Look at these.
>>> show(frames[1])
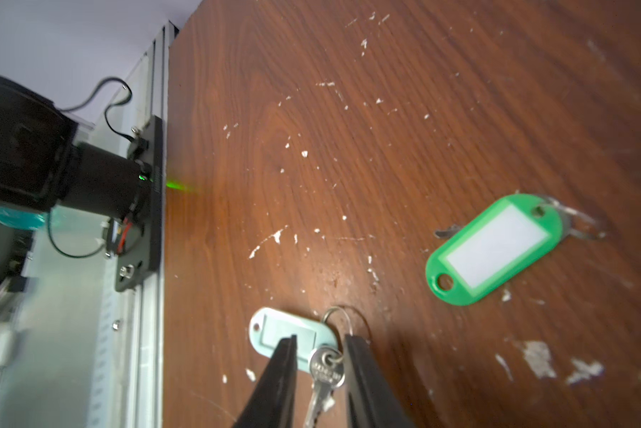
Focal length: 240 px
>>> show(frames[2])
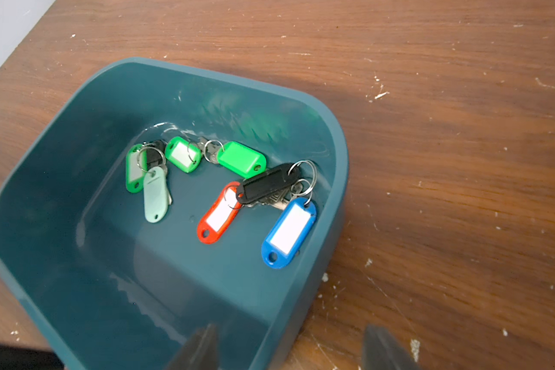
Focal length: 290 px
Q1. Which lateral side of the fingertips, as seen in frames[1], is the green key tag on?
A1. Right.

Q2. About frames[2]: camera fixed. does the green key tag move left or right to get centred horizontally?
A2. Right.

